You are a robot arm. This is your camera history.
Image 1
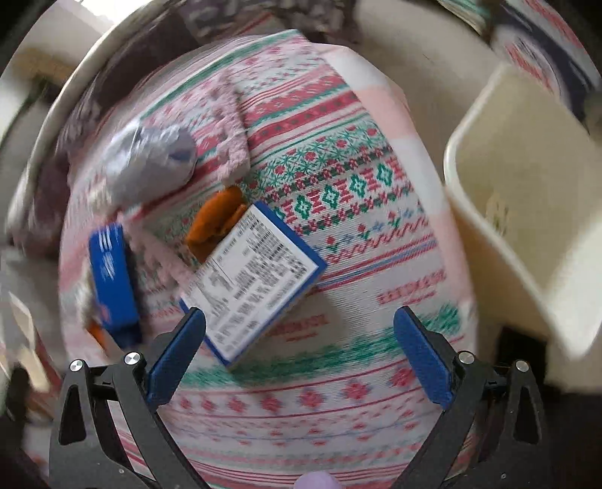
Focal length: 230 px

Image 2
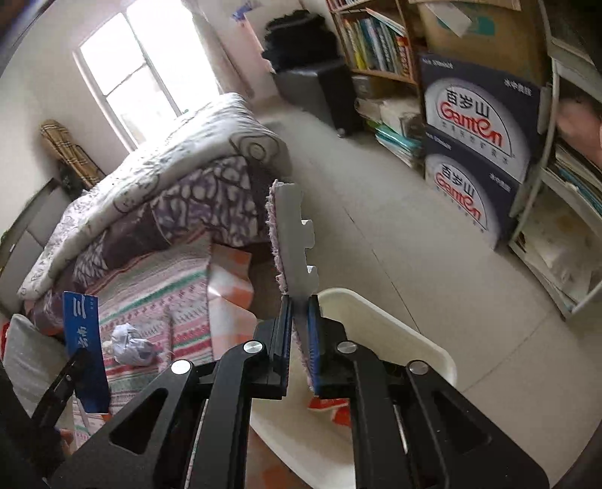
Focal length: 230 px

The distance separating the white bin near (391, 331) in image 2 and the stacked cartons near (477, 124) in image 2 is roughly 512mm.
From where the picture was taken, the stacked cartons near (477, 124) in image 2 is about 375mm away.
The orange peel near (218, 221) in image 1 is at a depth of 143mm.
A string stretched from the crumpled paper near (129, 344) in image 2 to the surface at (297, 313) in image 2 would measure 375mm.
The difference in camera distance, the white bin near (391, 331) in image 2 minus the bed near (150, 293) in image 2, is -156mm.
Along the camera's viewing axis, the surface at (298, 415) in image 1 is 121mm out.
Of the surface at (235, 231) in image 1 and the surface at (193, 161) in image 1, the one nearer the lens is the surface at (235, 231) in image 1.
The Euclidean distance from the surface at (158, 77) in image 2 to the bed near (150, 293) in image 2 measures 2488mm.
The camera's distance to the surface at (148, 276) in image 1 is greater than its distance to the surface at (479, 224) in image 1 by 70mm.
